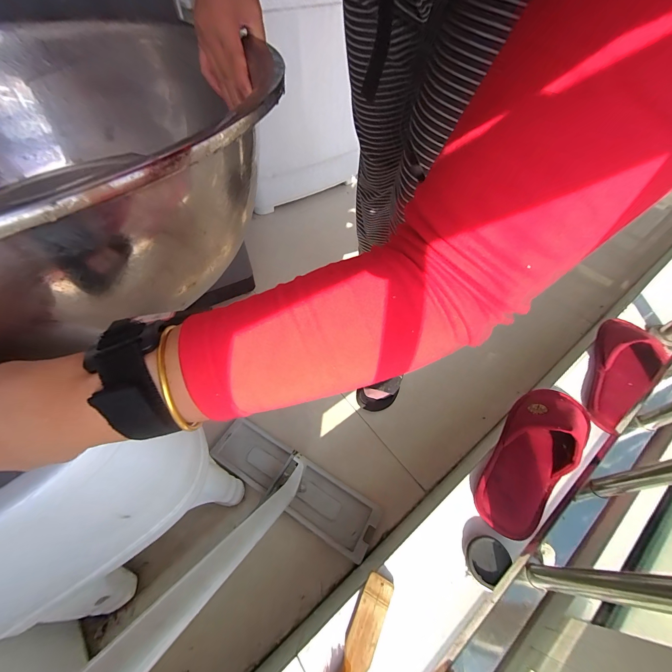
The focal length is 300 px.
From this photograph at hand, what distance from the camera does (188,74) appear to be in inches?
17.18

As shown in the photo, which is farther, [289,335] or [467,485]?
[467,485]

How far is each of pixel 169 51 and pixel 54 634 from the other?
37.44 inches

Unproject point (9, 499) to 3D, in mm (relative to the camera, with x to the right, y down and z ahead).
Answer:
(-237, 119, 219)

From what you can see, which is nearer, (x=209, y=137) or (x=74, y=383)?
(x=74, y=383)

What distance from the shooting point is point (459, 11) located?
1.189 ft

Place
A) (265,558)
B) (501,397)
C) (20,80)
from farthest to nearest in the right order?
(501,397) > (265,558) > (20,80)

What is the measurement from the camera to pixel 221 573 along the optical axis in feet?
1.106

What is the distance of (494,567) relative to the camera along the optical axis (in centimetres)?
40.9

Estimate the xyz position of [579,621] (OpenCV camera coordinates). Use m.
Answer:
(0.266, 0.312, 0.329)

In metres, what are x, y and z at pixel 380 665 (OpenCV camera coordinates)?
(0.057, 0.423, 0.386)

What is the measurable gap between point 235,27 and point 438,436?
0.851 metres

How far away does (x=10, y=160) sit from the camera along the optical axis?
0.456 metres

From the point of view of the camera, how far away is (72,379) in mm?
146

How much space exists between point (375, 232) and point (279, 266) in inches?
25.04

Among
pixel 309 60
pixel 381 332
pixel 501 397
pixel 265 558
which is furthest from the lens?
pixel 309 60

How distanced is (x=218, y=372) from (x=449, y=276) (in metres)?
0.119

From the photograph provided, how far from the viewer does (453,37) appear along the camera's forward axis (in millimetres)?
375

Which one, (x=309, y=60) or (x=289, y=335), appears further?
(x=309, y=60)

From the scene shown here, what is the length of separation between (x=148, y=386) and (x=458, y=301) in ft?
0.508

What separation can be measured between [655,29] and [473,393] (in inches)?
34.85

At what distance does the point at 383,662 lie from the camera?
389mm

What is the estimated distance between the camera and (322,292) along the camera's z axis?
0.148m
